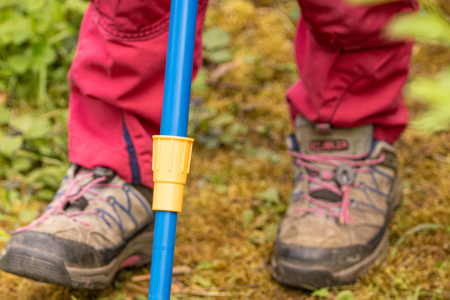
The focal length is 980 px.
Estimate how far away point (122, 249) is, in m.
0.71
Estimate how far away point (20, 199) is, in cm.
83.0
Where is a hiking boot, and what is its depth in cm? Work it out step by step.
Position in the image: (336, 206)
Edge pixels: (315, 289), (356, 127)
Size in pixels = sqrt((356 - 315)**2 + (289 - 127)**2) = 167 px
Physical size ~ 12.5 cm
Distance = focal length * physical size / size in pixels = 980 * 12.5 / 167 = 73.4 cm
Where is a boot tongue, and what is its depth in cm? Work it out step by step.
Position in the image: (332, 139)
Edge pixels: (294, 135), (372, 142)
Size in pixels = sqrt((372 - 294)**2 + (142 - 135)**2) = 78 px
Physical size ~ 6.0 cm
Distance = focal length * physical size / size in pixels = 980 * 6.0 / 78 = 75.4 cm
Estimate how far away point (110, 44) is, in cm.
67.2
